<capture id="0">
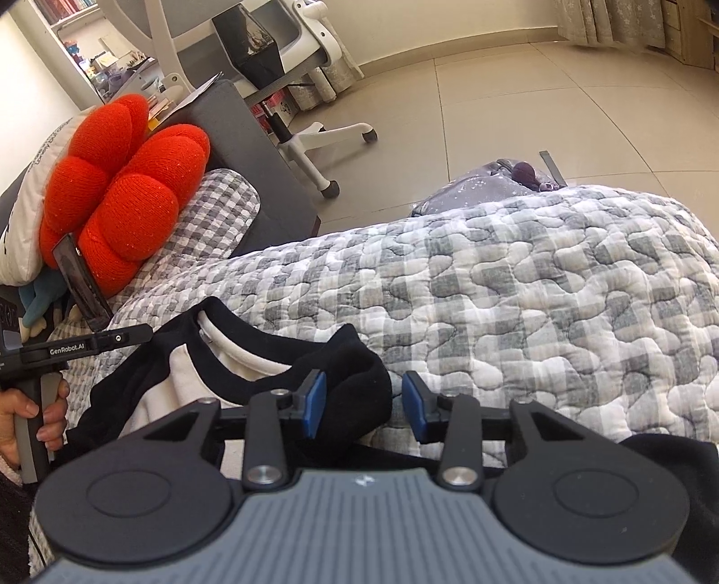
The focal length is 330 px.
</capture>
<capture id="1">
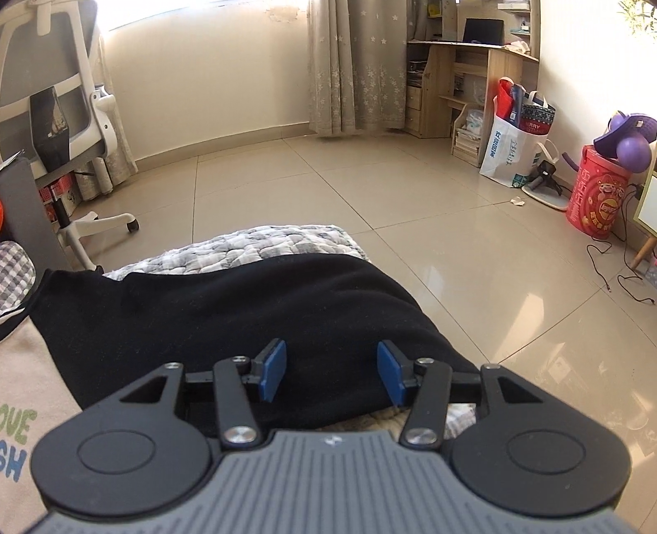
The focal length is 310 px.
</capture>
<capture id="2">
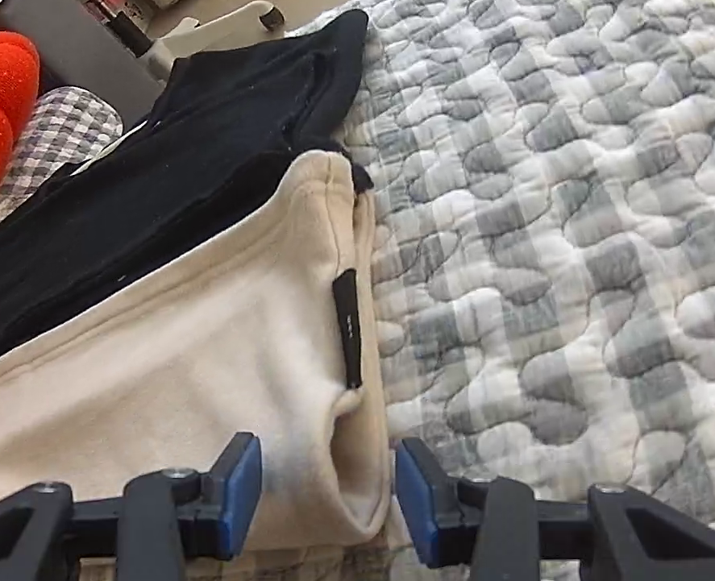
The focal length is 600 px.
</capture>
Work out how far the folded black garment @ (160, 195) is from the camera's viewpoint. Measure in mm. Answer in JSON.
{"estimate_mm": 308}
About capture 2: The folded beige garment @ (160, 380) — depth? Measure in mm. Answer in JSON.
{"estimate_mm": 211}
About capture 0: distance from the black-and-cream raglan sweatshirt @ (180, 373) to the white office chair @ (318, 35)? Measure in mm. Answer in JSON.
{"estimate_mm": 965}
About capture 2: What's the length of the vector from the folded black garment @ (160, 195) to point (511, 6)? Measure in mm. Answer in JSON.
{"estimate_mm": 209}
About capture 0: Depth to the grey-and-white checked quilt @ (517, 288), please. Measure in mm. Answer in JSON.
{"estimate_mm": 172}
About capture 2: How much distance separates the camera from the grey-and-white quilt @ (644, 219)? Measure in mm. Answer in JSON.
{"estimate_mm": 179}
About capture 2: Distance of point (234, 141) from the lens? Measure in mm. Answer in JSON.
{"estimate_mm": 297}
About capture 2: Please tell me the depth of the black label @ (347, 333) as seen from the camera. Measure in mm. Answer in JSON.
{"estimate_mm": 189}
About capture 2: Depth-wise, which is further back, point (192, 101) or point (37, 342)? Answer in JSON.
{"estimate": "point (192, 101)"}
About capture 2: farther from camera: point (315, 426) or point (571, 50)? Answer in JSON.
{"estimate": "point (571, 50)"}
